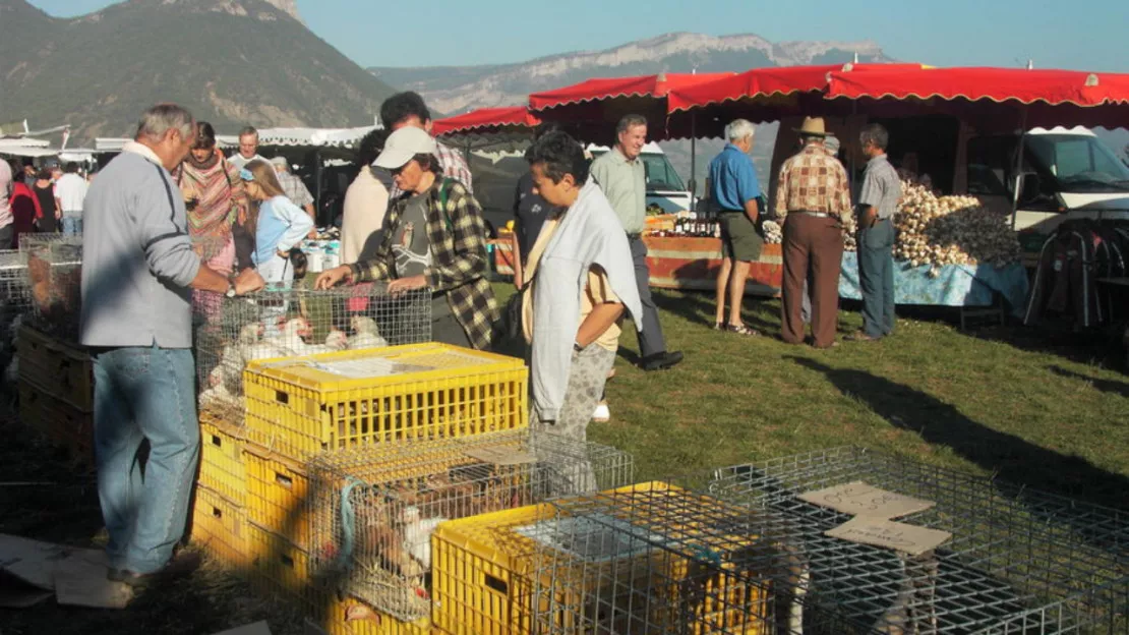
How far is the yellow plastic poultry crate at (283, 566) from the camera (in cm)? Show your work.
Edge pixels: (248, 521), (306, 610)
True size ~ 41.1 cm
Size in the image = sqrt((306 - 248)**2 + (610 - 521)**2) = 106 px
Focal length ~ 1090 px
Depth = focal length * true size / size in the image = 1090 * 41.1 / 106 = 422.6 cm
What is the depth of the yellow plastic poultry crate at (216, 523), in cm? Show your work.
Edge pixels: (197, 487), (242, 570)
True size ~ 41.5 cm
Size in the image = sqrt((242 - 197)**2 + (570 - 487)**2) = 94 px
Depth = focal length * true size / size in the image = 1090 * 41.5 / 94 = 481.2 cm
